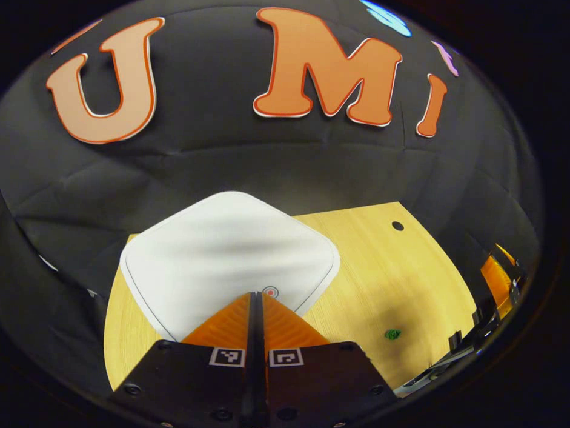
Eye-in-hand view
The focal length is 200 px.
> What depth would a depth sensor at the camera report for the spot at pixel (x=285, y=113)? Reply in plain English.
It's 13.5 inches away.
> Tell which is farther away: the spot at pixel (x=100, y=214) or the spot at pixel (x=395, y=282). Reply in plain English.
The spot at pixel (x=395, y=282) is further away.
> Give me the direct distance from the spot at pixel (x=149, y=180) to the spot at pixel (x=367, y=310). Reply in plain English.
26.5 inches
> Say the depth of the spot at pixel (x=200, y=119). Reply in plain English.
Around 12.0 inches.
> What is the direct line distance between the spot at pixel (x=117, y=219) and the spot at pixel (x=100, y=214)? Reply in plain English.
I'd say 2.5 inches.
